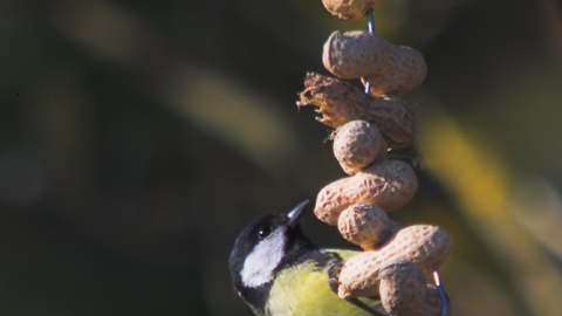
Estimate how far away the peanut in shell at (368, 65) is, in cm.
388.2
